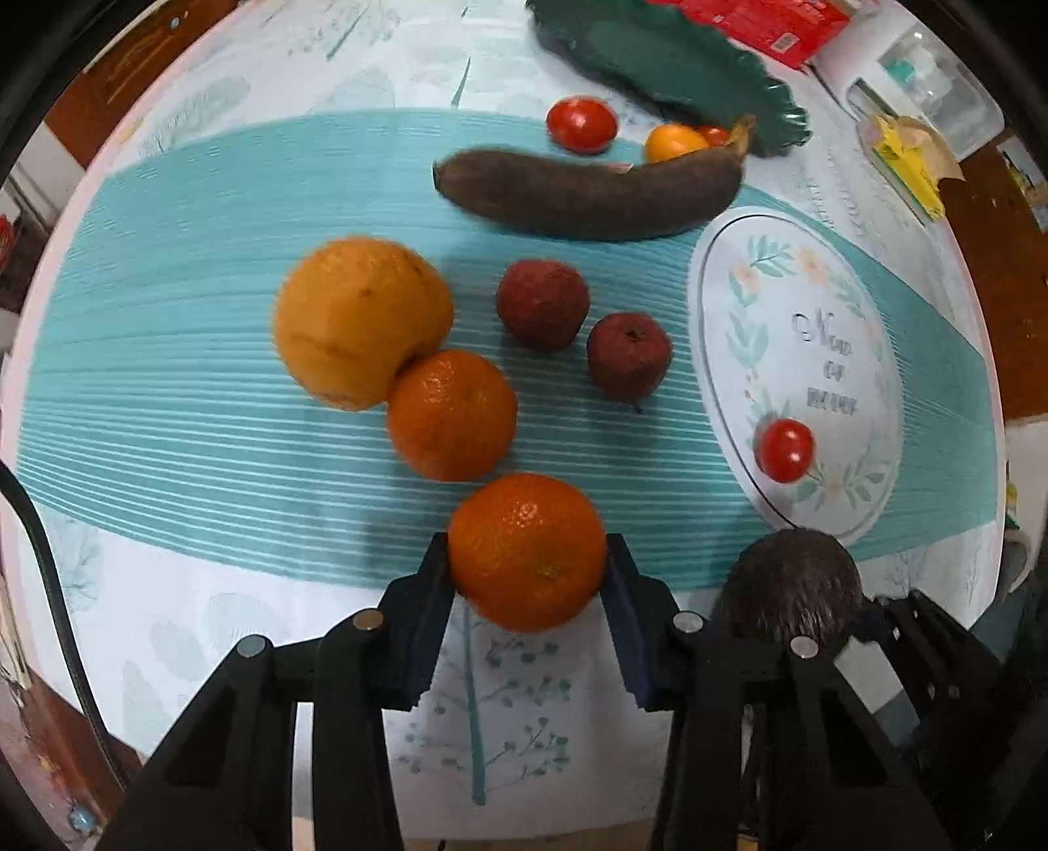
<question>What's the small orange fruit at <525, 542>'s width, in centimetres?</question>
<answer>4.2 centimetres</answer>
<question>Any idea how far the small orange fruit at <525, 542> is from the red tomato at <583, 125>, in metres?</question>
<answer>0.180 metres</answer>
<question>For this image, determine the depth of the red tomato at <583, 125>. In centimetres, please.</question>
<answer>14.2 centimetres</answer>
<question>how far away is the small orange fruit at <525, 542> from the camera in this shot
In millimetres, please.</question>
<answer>96 millimetres</answer>
